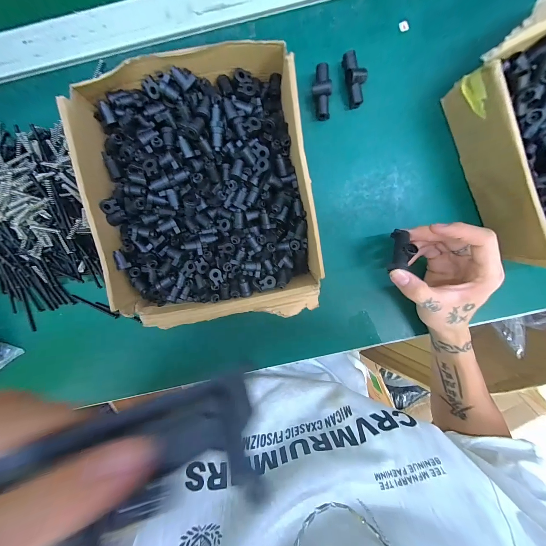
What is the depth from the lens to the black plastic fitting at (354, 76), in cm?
26.1
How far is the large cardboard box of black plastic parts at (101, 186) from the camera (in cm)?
25.2
